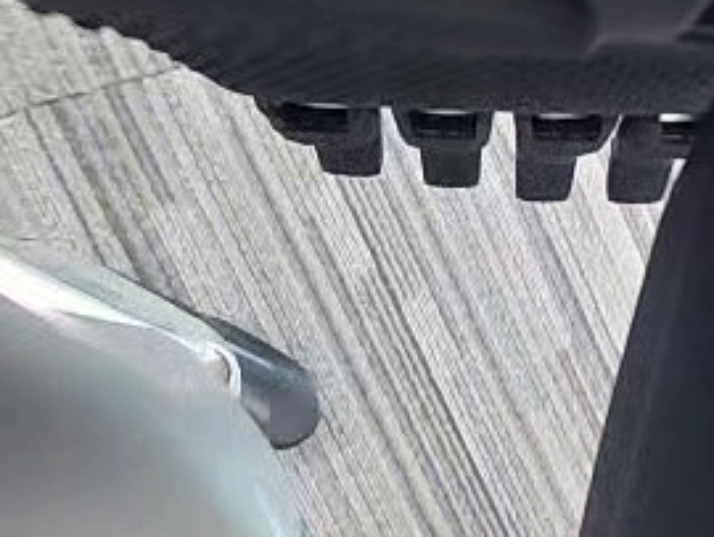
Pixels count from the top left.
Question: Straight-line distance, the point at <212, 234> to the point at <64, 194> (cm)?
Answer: roughly 9.7 centimeters

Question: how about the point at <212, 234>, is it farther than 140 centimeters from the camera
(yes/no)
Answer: no

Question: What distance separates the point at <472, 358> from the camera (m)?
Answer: The point at <472, 358> sits about 0.653 meters away.

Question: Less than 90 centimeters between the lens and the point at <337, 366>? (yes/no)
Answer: yes

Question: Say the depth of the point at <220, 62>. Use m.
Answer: 0.066 meters, roughly.

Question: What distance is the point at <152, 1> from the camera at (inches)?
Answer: About 2.2 inches from the camera.

